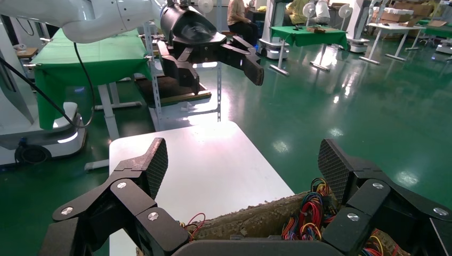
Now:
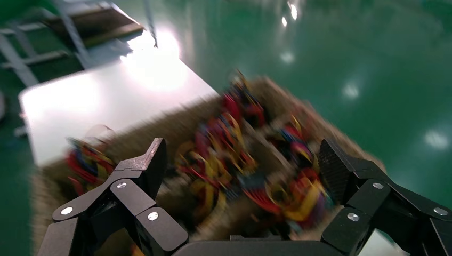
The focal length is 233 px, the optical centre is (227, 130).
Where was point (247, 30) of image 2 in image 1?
[300, 104]
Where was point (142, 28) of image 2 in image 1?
[210, 95]
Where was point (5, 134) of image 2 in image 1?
[77, 165]
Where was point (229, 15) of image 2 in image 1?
[284, 88]
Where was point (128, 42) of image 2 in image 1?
[196, 106]
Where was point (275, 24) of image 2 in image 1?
[326, 102]
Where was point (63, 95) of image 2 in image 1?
[142, 149]
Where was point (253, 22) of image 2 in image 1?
[306, 97]
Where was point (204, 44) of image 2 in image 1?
[258, 112]
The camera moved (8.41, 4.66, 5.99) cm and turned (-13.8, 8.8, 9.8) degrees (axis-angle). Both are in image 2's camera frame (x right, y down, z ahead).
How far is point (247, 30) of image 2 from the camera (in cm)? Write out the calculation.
Same point in image 1: (300, 104)
Lens distortion: small
With the camera's turn undone = (300, 104) rotated by (13.8, -8.8, -9.8) degrees = (255, 37)
Shift in x = 255 - 247 = 8 px, too small to triangulate
Depth ≈ 219.4 cm
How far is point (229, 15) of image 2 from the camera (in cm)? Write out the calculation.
Same point in image 1: (284, 88)
Lens distortion: small
With the camera's turn undone = (284, 88) rotated by (13.8, -8.8, -9.8) degrees = (237, 21)
Shift in x = 237 - 229 = 8 px, too small to triangulate
Depth ≈ 243.7 cm
